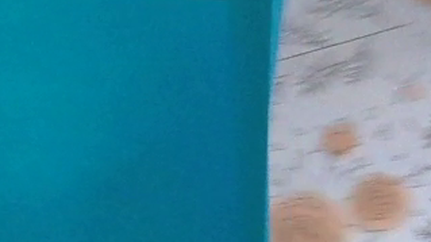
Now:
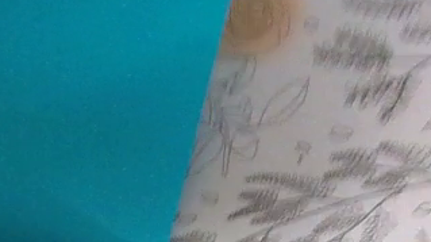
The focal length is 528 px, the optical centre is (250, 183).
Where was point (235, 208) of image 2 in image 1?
out of view
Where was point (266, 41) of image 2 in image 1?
[387, 221]
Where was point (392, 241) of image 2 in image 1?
out of view
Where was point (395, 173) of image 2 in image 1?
out of view
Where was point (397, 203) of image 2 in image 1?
out of view
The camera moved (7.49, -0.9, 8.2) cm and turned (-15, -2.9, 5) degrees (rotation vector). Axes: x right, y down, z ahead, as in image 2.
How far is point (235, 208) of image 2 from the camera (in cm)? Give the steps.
Same point in image 1: out of view, so can't triangulate
Depth by eye ≈ 17.3 cm
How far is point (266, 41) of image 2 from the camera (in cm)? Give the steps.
Same point in image 1: (387, 221)
Lens distortion: small
With the camera's turn undone = (387, 221) rotated by (15, 2.9, -5) degrees = (416, 67)
Parallax in x = 416 - 266 = 150 px
Pixels from centre = 416 - 250 = 166 px
Depth = (focal length × move right - pixels from centre × move ahead) / parallax = (528 × 7.49 - 166 × 8.2) / 150 = (3954.72 - 1361.2) / 150 = 2593.52 / 150 = 17.3 cm
